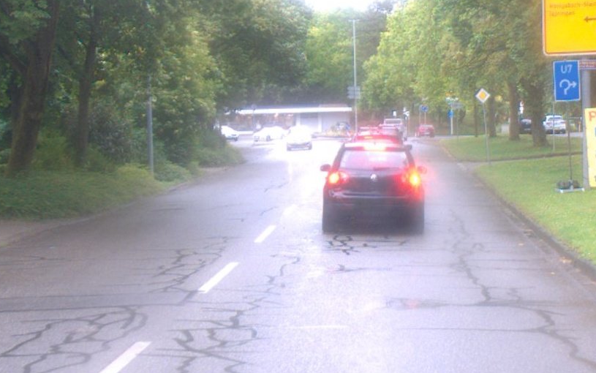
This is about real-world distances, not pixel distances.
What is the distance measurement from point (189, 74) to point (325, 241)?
2646 centimetres

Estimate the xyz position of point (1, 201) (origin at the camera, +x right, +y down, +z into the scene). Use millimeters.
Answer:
(-6000, 275, 24736)

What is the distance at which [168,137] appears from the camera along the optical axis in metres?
44.6

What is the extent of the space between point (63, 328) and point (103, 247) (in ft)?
27.5

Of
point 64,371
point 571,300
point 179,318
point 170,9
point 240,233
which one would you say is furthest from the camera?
point 170,9

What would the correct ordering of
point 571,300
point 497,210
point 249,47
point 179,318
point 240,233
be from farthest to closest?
point 249,47
point 497,210
point 240,233
point 571,300
point 179,318

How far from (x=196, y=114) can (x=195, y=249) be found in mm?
28258

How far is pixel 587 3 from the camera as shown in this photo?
27175 millimetres

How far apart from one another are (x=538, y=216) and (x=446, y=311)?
10658 millimetres

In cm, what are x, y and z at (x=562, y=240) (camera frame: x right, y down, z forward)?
(395, 77, 1737)

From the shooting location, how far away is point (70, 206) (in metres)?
26.2

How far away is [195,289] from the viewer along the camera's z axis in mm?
12523

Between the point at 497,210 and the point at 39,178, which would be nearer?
the point at 497,210

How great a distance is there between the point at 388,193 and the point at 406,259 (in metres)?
3.60

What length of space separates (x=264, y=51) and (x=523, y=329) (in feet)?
176

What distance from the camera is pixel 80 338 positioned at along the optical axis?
9.73 metres

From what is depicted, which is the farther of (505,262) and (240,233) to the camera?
(240,233)

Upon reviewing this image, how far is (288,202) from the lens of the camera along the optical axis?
28.2 m

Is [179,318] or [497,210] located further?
[497,210]

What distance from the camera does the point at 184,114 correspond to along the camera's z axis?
1740 inches

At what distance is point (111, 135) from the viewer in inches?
1511

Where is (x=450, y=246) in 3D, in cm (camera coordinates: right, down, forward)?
(230, 87, 1764)

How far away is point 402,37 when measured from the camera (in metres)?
74.3
